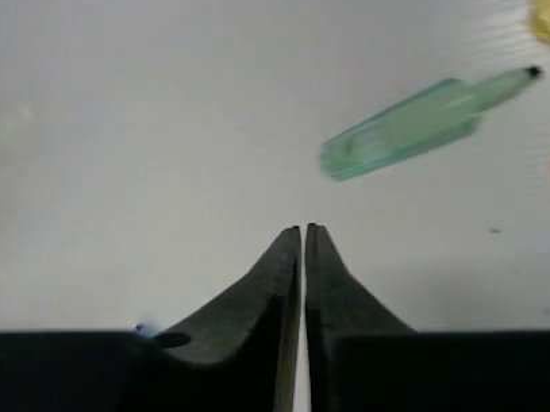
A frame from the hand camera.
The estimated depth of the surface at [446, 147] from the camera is 26.1 centimeters.
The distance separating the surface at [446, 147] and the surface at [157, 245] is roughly 20.2 centimeters.
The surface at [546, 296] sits 24.4 centimeters from the camera.
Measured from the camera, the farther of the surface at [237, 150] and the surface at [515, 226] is the surface at [237, 150].
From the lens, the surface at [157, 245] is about 36.5 centimeters away.
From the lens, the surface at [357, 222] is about 29.0 centimeters away.
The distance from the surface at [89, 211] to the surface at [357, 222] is 20.5 centimeters.
